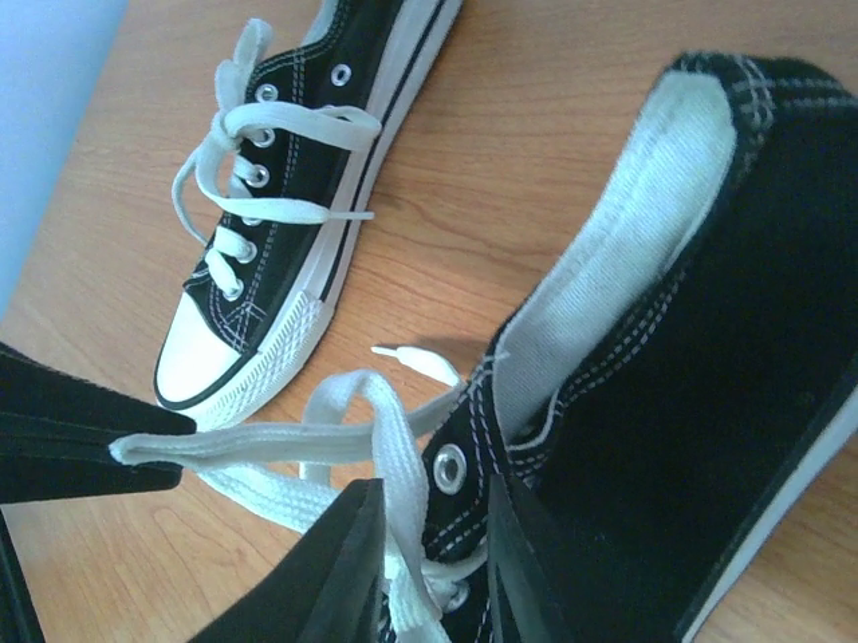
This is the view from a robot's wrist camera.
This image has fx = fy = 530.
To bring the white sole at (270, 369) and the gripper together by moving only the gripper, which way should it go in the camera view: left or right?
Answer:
Left.
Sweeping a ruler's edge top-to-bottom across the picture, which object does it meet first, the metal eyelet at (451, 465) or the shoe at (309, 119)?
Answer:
The shoe.
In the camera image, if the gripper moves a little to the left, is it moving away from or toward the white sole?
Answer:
Toward.
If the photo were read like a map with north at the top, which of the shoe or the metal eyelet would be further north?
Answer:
The shoe.
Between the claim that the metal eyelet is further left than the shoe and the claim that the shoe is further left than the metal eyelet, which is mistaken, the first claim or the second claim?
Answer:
The first claim.
